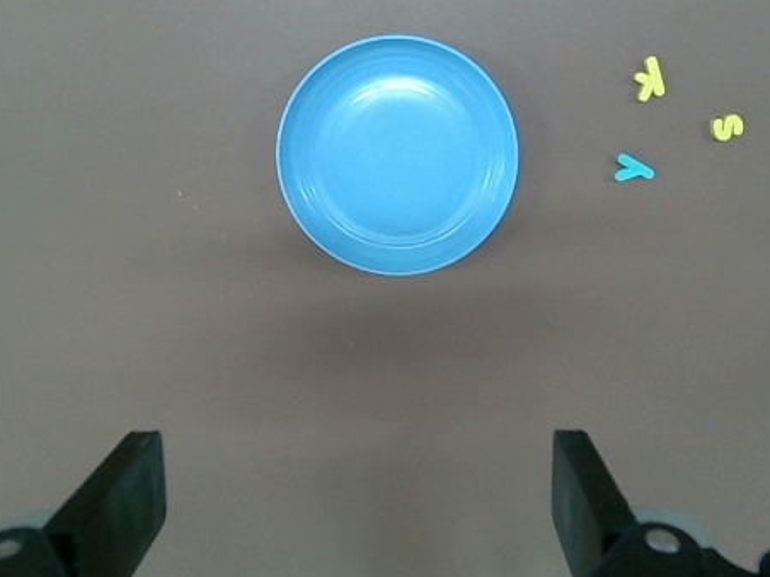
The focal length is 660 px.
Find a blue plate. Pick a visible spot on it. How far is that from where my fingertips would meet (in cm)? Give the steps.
Where the fingertips would meet: at (360, 445), depth ≈ 16.4 cm
Blue plate: at (397, 155), depth ≈ 55.9 cm
Forward = object depth − fingertip depth = 55.9 − 16.4 = 39.5 cm
Right of the fingertips ≈ 0.7 cm
Down from the fingertips ≈ -9.7 cm
Straight-line distance = √(forward² + right² + down²) = √(39.5² + 0.7² + (-9.7)²) = 40.7 cm
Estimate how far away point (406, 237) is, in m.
0.567
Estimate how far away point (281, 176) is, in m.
0.543
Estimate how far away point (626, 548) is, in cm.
10.4
